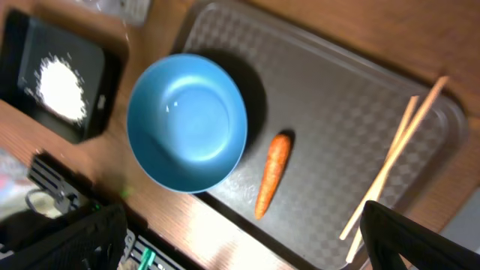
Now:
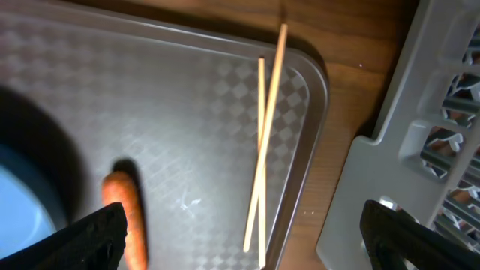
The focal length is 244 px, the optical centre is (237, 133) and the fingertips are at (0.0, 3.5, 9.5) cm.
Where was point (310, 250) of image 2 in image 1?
out of view
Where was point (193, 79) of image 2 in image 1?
[357, 94]
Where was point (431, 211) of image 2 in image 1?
out of view
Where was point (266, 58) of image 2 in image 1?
[418, 97]
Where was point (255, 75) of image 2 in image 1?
[404, 106]
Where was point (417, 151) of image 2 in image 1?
out of view
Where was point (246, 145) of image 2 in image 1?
[377, 154]
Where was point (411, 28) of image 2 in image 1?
out of view
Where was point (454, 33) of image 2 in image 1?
out of view
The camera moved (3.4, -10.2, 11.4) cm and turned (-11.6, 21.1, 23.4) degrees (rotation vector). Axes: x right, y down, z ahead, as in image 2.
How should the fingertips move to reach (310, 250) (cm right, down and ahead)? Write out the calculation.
Same point in image 1: out of view, so can't triangulate
Depth ≈ 30.2 cm
Right of the camera = (x - centre x) * depth / focal length = (310 - 237) * 30.2 / 244 = 9.0 cm
Down from the camera = (y - centre y) * depth / focal length = (250 - 133) * 30.2 / 244 = 14.5 cm
From the fingertips = (right, down, depth) - fingertips = (9.0, 14.5, 30.2) - (0.0, 3.5, 9.5) = (9.0, 11.0, 20.7) cm
Between the fingers? no
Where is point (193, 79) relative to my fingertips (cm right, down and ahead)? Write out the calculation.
Same point in image 1: (357, 94)
Lens distortion: small
Corrected for the turn = (357, 94) rotated by (11.6, -21.1, -23.4) degrees = (231, 21)
Shift in y = 21 - 79 = -58 px
Pixels from centre = 21 - 133 = -112 px
Depth = (focal length * move down - pixels from centre * move ahead) / shift = (244 * (-10.2) - (-112) * 11.4) / (-58) = (-2488.8 - (-1276.8)) / (-58) = -1212 / (-58) = 20.9 cm
Right of the camera = (x - centre x) * depth / focal length = (193 - 237) * 20.9 / 244 = -3.8 cm
Down from the camera = (y - centre y) * depth / focal length = (79 - 133) * 20.9 / 244 = -4.6 cm
From the fingertips = (right, down, depth) - fingertips = (-3.8, -4.6, 20.9) - (0.0, 3.5, 9.5) = (-3.8, -8.1, 11.4) cm
Between the fingers? no
